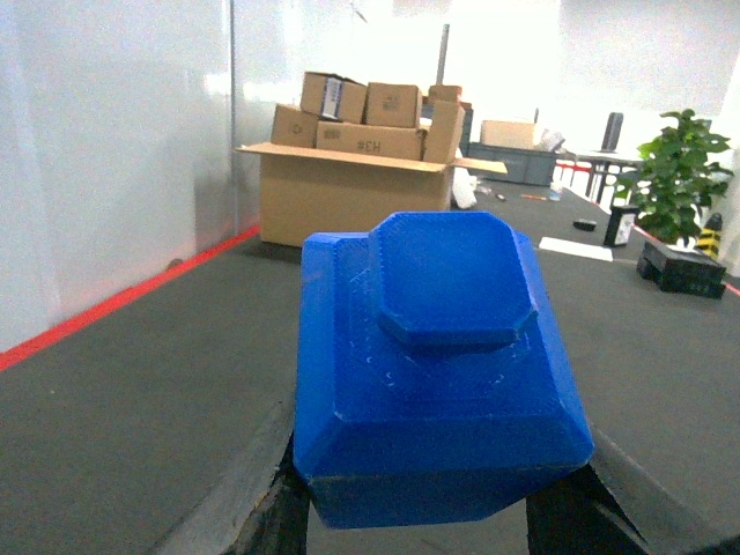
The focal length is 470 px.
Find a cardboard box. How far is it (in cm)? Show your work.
Location: (335, 97)
Endpoints: (302, 92), (365, 101)
Size in pixels = sqrt((365 - 302)^2 + (101 - 92)^2) = 64 px
Real size ≈ 15.3 cm
Depth = focal length * real size / size in pixels = 470 * 15.3 / 64 = 112.4 cm
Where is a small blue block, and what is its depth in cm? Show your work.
Location: (441, 411)
Endpoints: (296, 401), (560, 336)
Size in pixels = sqrt((560 - 296)^2 + (401 - 336)^2) = 272 px
Real size ≈ 4.1 cm
Depth = focal length * real size / size in pixels = 470 * 4.1 / 272 = 7.1 cm
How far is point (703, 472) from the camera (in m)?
0.533
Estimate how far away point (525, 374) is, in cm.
6.7
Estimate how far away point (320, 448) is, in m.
0.067
